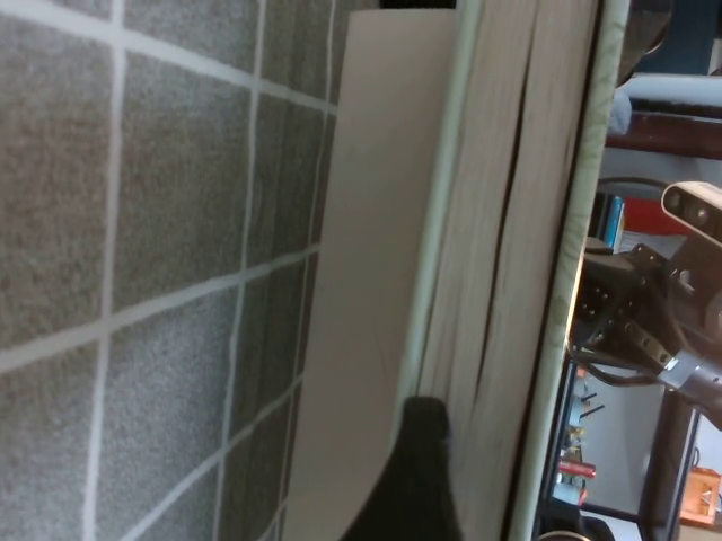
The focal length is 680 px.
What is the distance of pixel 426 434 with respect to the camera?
0.096 meters

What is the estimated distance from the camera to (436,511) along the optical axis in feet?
0.254

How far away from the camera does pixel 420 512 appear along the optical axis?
7.7cm

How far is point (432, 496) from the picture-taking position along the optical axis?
0.265 ft

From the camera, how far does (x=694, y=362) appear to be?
0.327 m

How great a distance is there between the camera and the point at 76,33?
87 millimetres

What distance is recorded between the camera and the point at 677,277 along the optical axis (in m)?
0.343
